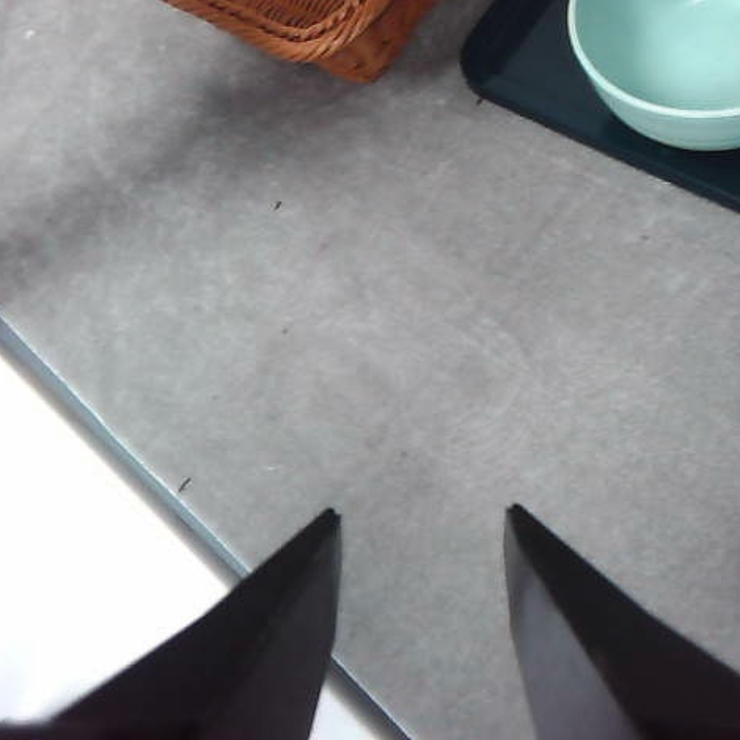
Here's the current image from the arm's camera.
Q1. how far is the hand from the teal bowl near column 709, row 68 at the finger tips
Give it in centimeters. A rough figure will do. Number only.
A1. 29

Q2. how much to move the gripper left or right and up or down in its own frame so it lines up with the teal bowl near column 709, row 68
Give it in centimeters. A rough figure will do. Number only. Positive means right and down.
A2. (13, -8)

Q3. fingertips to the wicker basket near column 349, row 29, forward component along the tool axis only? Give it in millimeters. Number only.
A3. 262

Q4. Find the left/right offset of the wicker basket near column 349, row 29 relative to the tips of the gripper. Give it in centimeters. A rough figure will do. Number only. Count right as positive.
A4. -3

